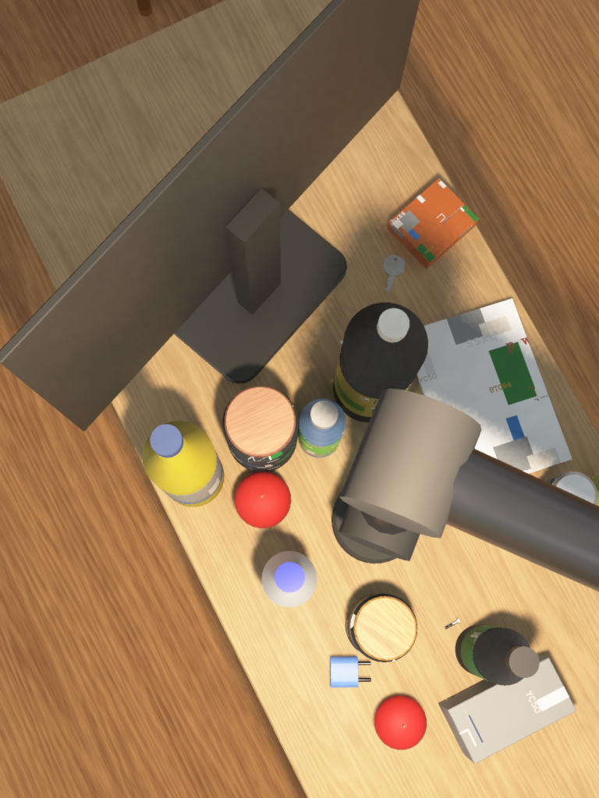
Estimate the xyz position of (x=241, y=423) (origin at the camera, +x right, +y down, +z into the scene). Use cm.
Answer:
(-6.5, 2.7, 114.2)

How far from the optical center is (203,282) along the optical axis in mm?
1108

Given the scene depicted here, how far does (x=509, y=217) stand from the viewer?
2.045 m

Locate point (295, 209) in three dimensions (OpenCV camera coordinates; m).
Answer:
(-0.006, -0.247, 1.330)

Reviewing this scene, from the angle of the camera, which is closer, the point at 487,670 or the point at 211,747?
the point at 487,670

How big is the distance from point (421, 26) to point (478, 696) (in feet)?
4.857

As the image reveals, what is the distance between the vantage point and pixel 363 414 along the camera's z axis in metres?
1.231

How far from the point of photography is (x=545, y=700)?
44.99 inches

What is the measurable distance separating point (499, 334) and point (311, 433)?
0.302 m

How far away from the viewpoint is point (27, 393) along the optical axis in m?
1.962

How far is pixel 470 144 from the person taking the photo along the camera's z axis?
2.073 metres

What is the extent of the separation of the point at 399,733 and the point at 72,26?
1.605 meters

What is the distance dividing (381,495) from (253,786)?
1280mm

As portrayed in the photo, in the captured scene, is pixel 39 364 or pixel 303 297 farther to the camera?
pixel 303 297

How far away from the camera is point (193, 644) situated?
1.878 meters

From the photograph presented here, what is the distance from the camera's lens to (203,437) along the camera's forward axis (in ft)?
3.515

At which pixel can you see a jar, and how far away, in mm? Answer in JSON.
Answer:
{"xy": [260, 429], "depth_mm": 1141}
